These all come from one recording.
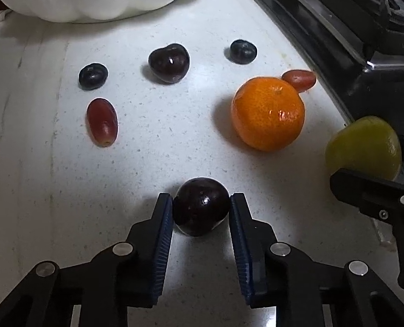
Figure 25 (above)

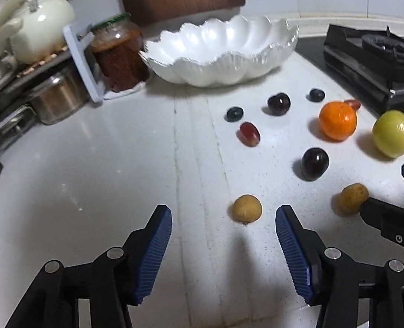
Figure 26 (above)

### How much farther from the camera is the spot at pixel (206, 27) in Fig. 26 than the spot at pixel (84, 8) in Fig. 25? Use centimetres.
29.2 cm.

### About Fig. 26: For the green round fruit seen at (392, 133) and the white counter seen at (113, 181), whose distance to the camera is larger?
The white counter.

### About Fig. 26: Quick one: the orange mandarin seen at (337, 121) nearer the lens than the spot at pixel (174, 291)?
No.

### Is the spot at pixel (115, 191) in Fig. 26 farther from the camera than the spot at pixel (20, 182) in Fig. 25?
Yes.

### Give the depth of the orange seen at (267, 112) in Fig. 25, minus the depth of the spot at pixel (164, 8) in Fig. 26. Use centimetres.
-27.7 cm.

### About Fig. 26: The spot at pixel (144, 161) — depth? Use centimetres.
26.2 cm.

